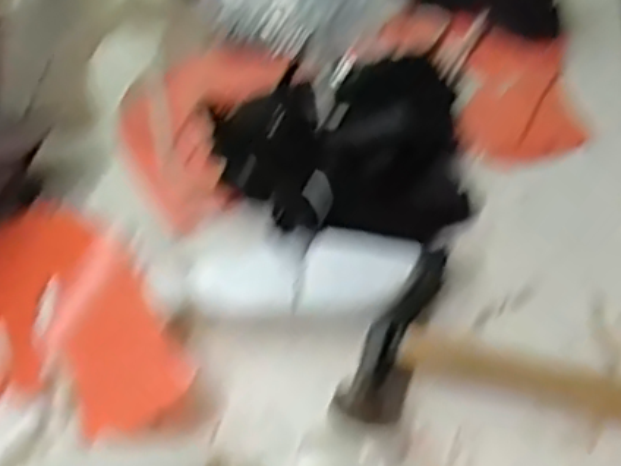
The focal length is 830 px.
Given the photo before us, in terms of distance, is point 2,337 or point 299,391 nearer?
point 299,391

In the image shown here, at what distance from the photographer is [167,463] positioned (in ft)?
1.702

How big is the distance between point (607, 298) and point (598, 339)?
0.115 ft

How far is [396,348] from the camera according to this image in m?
0.552

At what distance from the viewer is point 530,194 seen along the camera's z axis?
0.644m

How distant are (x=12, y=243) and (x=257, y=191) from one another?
0.682 ft

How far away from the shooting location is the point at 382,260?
1.875 ft

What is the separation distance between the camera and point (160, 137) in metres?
0.785

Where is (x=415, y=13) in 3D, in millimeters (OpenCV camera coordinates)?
(111, -232, 873)

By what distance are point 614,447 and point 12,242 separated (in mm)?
492

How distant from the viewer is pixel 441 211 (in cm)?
64.2

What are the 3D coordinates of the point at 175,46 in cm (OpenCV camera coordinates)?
(-14.1, -19.5, 87.0)

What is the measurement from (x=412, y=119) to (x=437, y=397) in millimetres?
242

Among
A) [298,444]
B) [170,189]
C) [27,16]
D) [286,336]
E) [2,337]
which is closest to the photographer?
[298,444]

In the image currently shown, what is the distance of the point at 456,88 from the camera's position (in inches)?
31.24

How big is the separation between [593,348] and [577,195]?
141 millimetres

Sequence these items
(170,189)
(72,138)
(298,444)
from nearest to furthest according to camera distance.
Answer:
(298,444)
(170,189)
(72,138)

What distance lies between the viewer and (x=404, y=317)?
0.562 metres

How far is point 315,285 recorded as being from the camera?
57.6 centimetres

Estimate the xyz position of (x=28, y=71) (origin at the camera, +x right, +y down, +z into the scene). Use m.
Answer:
(-0.316, -0.182, 0.944)

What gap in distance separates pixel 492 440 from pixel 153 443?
215mm

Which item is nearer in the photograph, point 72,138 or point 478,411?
point 478,411

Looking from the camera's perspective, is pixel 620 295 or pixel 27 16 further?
pixel 27 16
